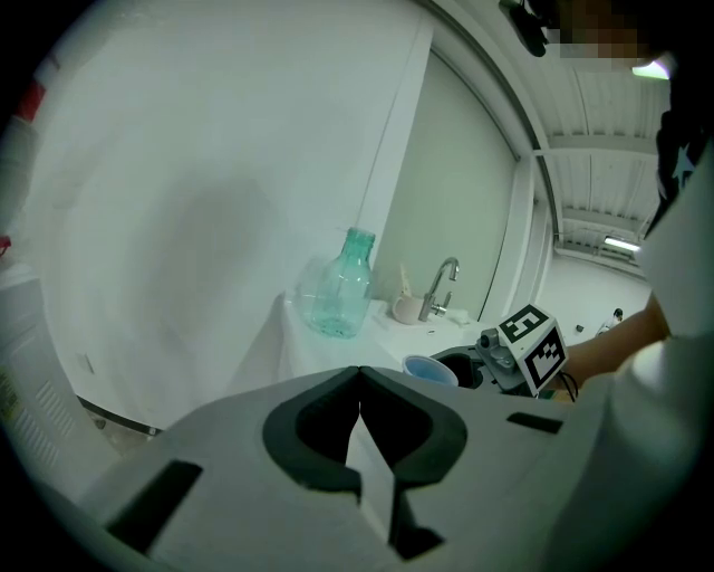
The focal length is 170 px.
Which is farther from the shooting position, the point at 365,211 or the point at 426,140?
the point at 426,140

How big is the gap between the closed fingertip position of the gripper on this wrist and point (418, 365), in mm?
136

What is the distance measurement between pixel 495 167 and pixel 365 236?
1607 mm

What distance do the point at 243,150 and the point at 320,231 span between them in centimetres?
29.1

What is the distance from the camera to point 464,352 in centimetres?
21.4

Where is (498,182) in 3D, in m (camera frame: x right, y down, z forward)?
(1.234, -0.878, 1.084)

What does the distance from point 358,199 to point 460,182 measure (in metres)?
0.782

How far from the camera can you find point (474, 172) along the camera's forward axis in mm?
874

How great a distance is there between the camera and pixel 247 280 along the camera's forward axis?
38.7cm

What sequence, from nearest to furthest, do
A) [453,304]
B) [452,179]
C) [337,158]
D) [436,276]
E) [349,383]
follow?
[349,383] < [337,158] < [436,276] < [452,179] < [453,304]

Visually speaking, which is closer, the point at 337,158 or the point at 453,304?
the point at 337,158

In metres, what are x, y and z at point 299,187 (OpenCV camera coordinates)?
(-0.146, -0.246, 0.385)

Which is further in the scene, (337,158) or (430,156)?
(430,156)

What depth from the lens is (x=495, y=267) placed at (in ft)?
4.630

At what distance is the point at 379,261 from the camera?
662 mm

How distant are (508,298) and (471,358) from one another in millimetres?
1768

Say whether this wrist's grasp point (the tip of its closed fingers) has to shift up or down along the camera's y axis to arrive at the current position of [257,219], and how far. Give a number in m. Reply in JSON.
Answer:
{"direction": "up", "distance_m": 0.209}

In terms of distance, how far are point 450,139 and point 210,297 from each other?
1.277 metres

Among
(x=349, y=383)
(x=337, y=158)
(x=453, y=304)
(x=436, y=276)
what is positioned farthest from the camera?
(x=453, y=304)

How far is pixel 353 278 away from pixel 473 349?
0.257 metres

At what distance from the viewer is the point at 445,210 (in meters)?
0.800

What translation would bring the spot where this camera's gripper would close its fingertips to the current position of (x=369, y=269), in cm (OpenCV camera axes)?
(2.3, -8.5, 28.4)

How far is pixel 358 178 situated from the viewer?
0.442m

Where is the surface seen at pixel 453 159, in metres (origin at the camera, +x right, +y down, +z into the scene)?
(0.542, -0.696, 0.743)

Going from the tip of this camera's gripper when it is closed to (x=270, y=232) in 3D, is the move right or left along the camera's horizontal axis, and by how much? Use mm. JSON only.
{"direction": "left", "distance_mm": 223}

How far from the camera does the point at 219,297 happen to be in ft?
1.193

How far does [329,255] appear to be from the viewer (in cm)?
46.7
